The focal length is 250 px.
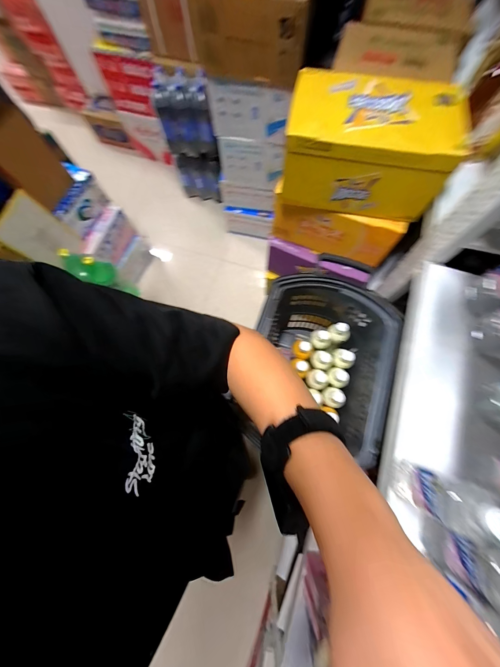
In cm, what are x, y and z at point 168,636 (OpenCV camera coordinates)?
(-43.8, 162.9, 142.7)

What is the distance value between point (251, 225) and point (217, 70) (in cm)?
77.4

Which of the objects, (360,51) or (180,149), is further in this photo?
(180,149)

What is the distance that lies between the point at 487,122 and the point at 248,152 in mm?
853

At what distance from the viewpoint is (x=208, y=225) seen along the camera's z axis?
1.808 metres

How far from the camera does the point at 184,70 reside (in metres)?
1.101

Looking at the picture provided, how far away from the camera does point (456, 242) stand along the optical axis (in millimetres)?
522

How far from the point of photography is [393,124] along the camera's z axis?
55.2cm

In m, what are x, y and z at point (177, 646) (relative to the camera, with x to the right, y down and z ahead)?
(-0.377, 1.633, 1.387)

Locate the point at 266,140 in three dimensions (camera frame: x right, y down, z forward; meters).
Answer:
(0.073, -0.832, 1.075)

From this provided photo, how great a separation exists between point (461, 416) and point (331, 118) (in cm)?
69.5

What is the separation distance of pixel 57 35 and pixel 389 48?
1644 millimetres

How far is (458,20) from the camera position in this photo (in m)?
0.698

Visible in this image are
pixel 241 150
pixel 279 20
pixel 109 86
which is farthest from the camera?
pixel 109 86

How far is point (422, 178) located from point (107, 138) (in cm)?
202.3

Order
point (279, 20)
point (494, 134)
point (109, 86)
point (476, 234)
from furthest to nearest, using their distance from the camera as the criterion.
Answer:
point (109, 86)
point (279, 20)
point (494, 134)
point (476, 234)

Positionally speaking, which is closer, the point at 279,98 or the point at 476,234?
the point at 476,234

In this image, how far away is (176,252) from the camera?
5.448ft

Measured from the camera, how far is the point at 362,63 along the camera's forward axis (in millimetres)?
689

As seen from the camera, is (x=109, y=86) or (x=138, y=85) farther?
(x=109, y=86)

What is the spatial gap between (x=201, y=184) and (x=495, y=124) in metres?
1.445

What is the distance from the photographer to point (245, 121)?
3.286 ft

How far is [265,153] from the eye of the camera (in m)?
1.128
